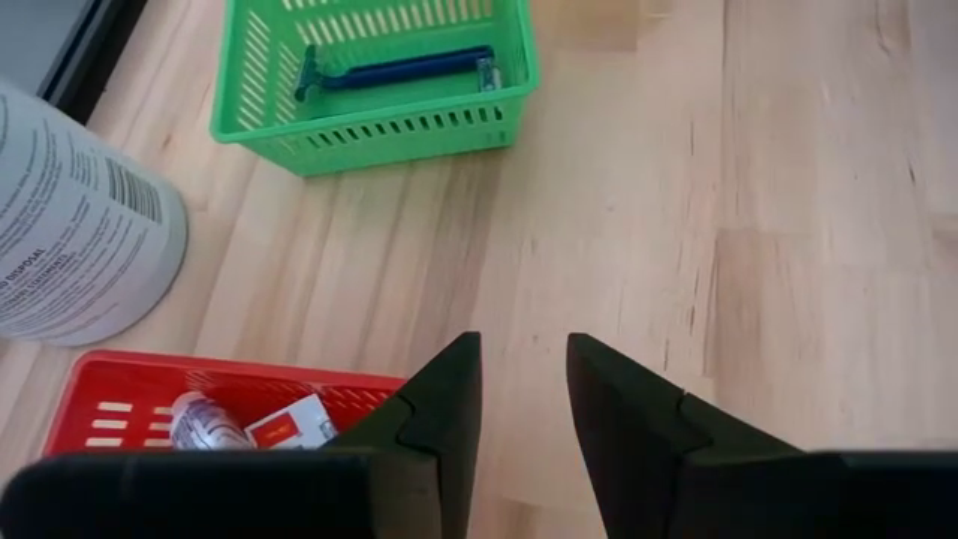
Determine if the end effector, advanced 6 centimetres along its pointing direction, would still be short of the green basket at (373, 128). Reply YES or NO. YES
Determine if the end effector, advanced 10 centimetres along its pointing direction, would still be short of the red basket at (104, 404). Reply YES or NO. NO
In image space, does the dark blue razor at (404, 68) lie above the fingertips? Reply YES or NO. YES.
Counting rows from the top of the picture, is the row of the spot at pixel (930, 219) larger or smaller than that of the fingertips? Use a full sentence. The row number is smaller for the spot at pixel (930, 219).
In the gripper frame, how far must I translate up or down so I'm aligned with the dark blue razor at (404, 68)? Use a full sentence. The TCP, moving up or down in the gripper's own frame to center on the dark blue razor at (404, 68), needs to go 0.072 metres up.
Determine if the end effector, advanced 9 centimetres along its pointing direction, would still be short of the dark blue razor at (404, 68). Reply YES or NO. YES
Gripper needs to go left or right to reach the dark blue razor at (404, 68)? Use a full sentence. With respect to the fingers, the dark blue razor at (404, 68) is located on the left.
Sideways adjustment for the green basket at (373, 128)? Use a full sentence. The side offset from the fingertips to the green basket at (373, 128) works out to 0.061 metres left.
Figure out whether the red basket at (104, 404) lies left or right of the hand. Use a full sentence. In this image, the red basket at (104, 404) sits on the gripper's left.
